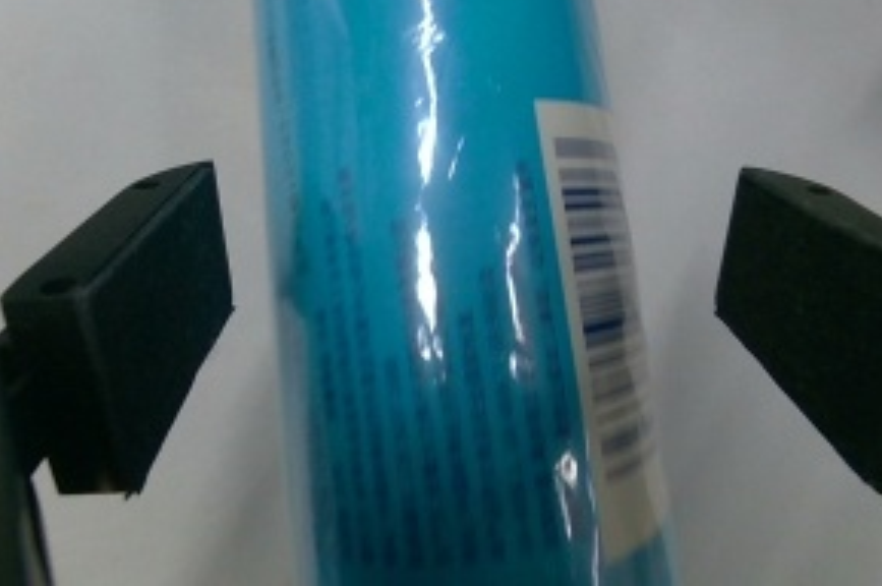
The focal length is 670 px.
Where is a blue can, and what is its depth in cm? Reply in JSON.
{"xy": [465, 340], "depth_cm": 8.2}
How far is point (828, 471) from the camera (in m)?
0.14
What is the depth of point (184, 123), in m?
0.14
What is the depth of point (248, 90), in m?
0.14
